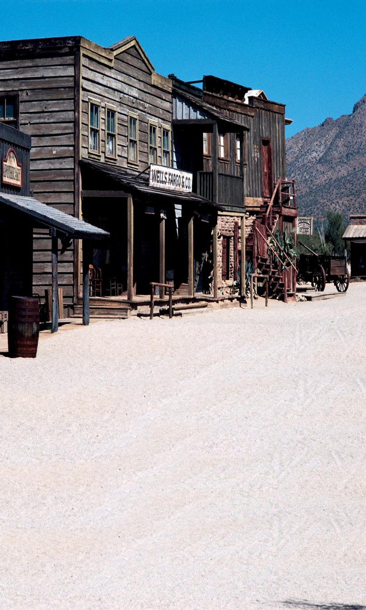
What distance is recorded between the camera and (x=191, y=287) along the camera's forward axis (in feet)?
83.8

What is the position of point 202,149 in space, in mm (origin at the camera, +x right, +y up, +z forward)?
(665, 5236, 29156)

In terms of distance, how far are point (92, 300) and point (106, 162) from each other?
153 inches

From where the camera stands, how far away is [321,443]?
962 cm

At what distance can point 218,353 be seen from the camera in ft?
51.2

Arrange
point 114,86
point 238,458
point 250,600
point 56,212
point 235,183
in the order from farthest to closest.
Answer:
point 235,183 > point 114,86 > point 56,212 > point 238,458 > point 250,600

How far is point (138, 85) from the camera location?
2519cm

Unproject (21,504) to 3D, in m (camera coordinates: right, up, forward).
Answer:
(-1.40, -1.73, 7.52)

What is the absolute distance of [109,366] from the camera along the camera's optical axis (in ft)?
46.8

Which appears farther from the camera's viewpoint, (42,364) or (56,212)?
(56,212)

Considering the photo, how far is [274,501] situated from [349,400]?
435cm

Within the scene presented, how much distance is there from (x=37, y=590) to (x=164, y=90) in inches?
899

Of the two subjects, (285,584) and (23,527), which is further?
(23,527)

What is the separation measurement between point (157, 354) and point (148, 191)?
7.65m

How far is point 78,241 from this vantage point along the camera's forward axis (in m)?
21.5

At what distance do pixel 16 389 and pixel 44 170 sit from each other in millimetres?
10962

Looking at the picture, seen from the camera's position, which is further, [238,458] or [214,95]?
[214,95]

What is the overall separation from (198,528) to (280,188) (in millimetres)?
29383

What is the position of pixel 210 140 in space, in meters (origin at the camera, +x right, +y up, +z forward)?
(0.96, 5.68, 29.95)

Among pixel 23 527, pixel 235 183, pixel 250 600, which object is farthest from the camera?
pixel 235 183

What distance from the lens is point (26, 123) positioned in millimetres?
22047

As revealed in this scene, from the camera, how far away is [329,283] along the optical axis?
44438 millimetres

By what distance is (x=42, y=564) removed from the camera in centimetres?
616
